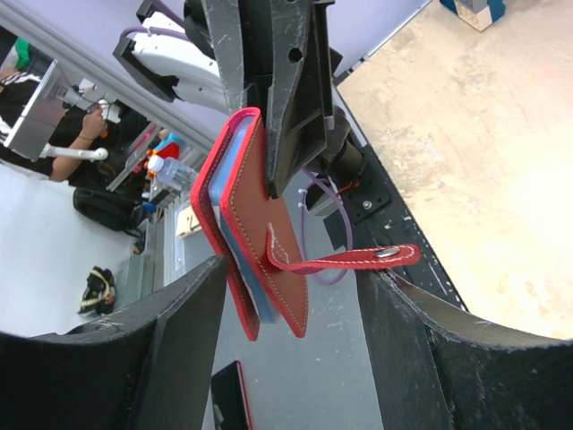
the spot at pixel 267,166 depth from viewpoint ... 7.2 inches
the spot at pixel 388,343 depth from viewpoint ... 4.0 inches
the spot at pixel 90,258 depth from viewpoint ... 99.8 inches
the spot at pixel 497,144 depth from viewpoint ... 17.8 inches
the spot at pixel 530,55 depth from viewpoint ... 18.4 inches
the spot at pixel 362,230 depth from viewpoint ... 21.1 inches
